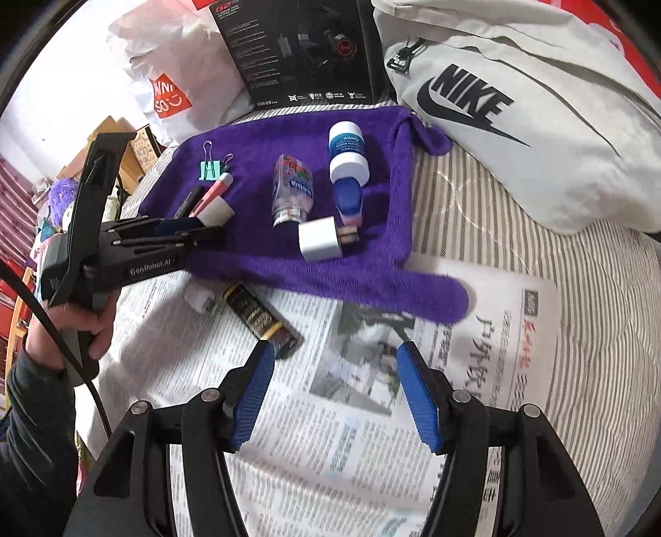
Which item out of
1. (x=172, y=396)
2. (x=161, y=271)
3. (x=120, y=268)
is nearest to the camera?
(x=120, y=268)

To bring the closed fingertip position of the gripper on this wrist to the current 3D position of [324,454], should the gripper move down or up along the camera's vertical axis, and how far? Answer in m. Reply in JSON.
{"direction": "down", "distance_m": 0.082}

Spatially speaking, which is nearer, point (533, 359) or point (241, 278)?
point (533, 359)

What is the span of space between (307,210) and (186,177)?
0.240 metres

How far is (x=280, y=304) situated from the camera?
20.1 cm

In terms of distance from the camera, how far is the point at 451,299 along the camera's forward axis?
15.1cm

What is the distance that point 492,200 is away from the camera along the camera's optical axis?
0.667ft

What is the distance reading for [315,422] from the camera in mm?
157

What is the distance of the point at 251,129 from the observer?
0.927 ft

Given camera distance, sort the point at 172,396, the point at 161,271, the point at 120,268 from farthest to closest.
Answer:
1. the point at 172,396
2. the point at 161,271
3. the point at 120,268

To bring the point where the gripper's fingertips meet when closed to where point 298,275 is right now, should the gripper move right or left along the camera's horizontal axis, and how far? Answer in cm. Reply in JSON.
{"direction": "left", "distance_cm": 2.6}

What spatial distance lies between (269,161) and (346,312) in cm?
20.9

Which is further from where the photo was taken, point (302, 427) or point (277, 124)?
point (277, 124)

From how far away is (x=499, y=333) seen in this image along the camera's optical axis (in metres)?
0.150

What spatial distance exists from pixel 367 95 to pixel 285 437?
16.25 inches

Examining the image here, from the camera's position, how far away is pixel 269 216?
9.30 inches

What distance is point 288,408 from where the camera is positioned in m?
0.164

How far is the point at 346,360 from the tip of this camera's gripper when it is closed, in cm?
4.8

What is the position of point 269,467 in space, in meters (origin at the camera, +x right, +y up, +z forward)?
(-0.047, -0.131, 0.139)

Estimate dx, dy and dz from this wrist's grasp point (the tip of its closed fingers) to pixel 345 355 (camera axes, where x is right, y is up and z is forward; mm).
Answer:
(5, -16, 45)

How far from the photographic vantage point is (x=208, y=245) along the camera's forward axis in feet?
0.714

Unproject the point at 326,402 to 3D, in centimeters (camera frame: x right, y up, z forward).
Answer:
(-0.7, -8.4, 16.2)

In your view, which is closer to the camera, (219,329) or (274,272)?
(274,272)

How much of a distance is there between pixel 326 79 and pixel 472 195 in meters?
0.263

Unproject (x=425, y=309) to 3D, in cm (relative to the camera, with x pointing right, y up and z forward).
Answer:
(5.9, -1.9, 16.1)

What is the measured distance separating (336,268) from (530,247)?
6.89 inches

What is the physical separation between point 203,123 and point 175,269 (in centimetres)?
33.8
